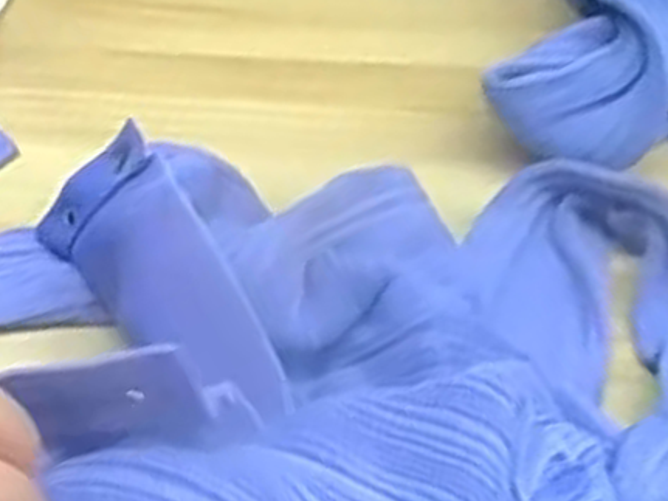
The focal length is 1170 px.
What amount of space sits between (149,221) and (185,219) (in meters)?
0.019

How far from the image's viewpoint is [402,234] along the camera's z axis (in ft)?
1.720

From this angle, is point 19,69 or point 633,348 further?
point 19,69

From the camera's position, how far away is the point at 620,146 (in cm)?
57.6

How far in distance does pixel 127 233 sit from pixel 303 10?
237mm

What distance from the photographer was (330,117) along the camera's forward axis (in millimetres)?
625

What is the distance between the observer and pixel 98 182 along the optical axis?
0.517 m

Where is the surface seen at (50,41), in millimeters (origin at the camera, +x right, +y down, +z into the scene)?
(-165, -122, 663)

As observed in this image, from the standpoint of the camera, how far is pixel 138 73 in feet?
2.130

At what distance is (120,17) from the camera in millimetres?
681

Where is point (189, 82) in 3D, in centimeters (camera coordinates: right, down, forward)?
(-8.0, -9.3, 64.5)

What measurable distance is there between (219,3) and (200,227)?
9.86 inches

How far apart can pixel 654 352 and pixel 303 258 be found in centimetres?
14.7

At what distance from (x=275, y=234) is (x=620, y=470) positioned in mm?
153

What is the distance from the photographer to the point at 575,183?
557 mm

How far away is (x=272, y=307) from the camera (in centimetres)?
47.7

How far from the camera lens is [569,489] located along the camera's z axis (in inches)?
16.39

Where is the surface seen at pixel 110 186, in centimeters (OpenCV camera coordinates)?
(-9.9, -2.8, 51.2)

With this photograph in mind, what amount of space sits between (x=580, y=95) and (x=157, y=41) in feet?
0.779
